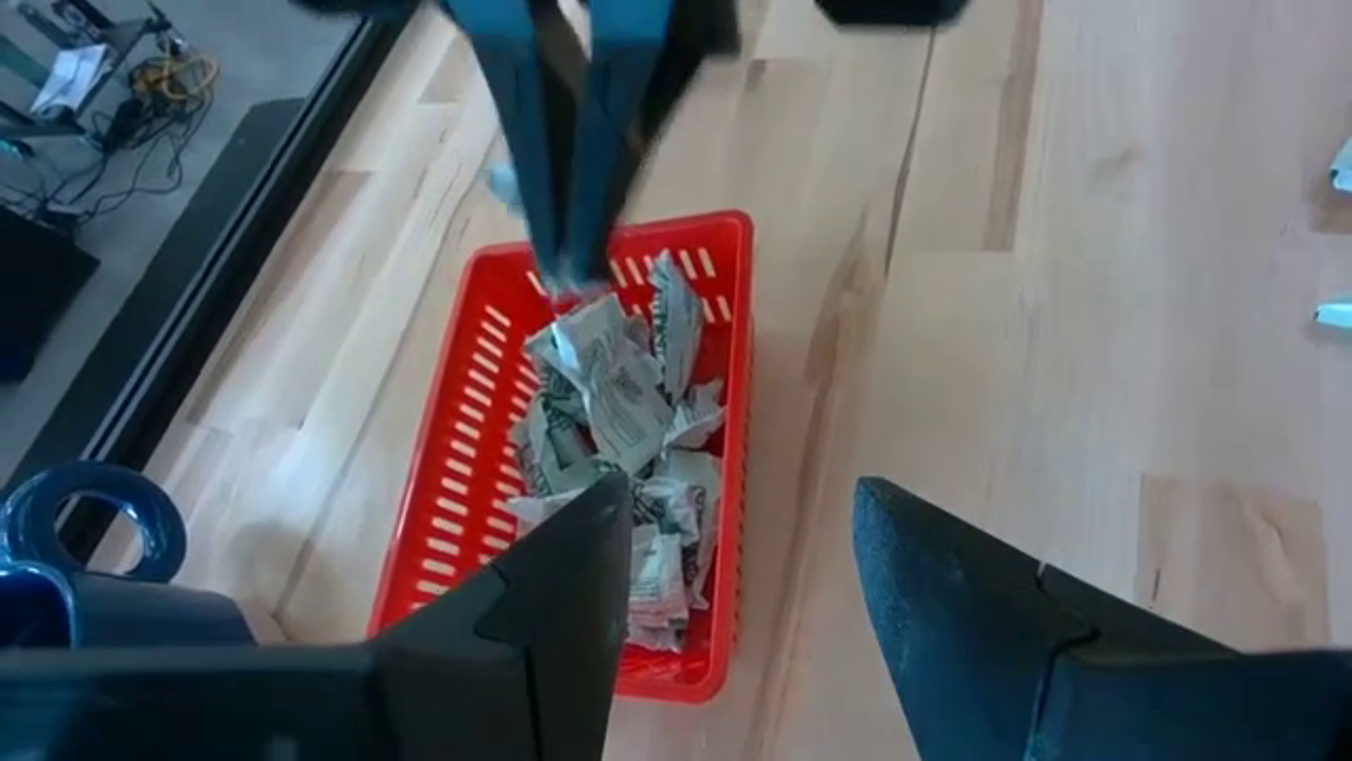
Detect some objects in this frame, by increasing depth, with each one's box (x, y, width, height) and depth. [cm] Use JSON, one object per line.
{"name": "crumpled newspaper", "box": [507, 252, 218, 399], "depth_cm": 23.1}
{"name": "blue mug", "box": [0, 461, 253, 186], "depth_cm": 23.1}
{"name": "red plastic basket", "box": [370, 211, 384, 491], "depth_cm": 23.5}
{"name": "black cable", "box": [80, 89, 133, 135], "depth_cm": 237.5}

